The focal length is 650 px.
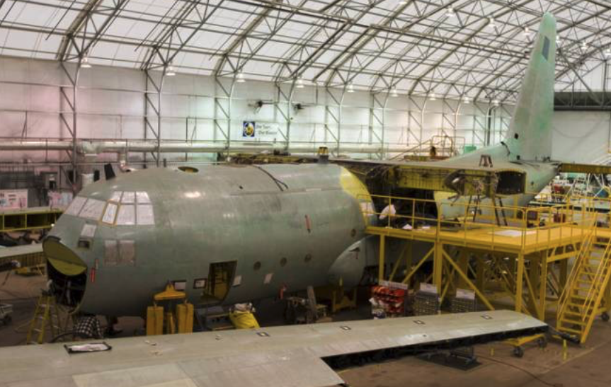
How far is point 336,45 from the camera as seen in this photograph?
51.0 meters

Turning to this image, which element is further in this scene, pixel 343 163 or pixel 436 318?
pixel 343 163

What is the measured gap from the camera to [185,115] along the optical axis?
153 ft

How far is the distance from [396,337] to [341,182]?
9.77m

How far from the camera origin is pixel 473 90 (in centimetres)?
7241

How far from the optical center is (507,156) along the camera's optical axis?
3022cm

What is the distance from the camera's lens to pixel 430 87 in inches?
2594

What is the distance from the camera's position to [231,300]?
767 inches

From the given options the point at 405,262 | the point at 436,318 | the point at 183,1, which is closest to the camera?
the point at 436,318

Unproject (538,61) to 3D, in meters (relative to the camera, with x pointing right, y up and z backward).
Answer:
(10.74, 6.07, -30.09)

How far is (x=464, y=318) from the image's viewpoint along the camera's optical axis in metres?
16.4

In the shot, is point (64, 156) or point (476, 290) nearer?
point (476, 290)

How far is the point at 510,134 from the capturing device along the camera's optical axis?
30.7 meters

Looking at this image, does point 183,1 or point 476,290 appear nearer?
point 476,290

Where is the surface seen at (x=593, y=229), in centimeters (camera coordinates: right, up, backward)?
(1088, -136, -2468)

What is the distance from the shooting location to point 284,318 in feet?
73.6

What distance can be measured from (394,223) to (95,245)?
11.3 m

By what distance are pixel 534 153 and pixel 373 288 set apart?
12.8 m

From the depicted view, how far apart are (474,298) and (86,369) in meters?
13.8

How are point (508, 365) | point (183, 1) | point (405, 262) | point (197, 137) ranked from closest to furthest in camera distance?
point (508, 365) → point (405, 262) → point (183, 1) → point (197, 137)

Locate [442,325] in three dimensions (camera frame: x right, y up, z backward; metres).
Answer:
(3.26, -3.14, -15.60)

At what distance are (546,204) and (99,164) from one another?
92.8 ft

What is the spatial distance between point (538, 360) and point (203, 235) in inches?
424
